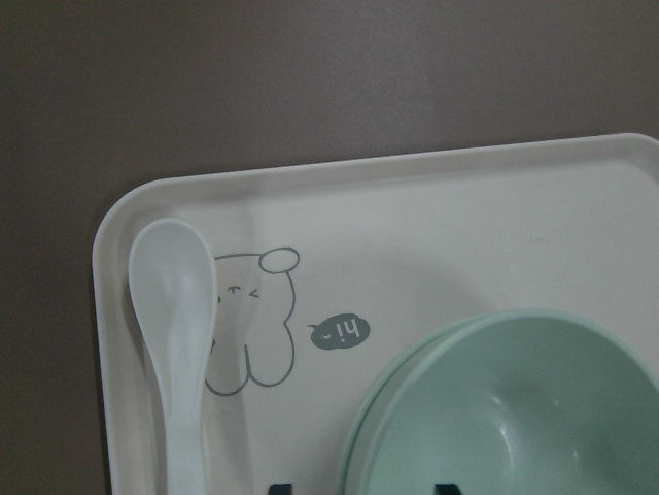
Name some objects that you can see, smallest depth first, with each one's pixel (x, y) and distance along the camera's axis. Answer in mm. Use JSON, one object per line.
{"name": "light green bowl", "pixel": [524, 402], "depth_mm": 202}
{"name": "white spoon", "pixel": [172, 283], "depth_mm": 206}
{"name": "white tray", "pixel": [391, 252], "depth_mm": 237}

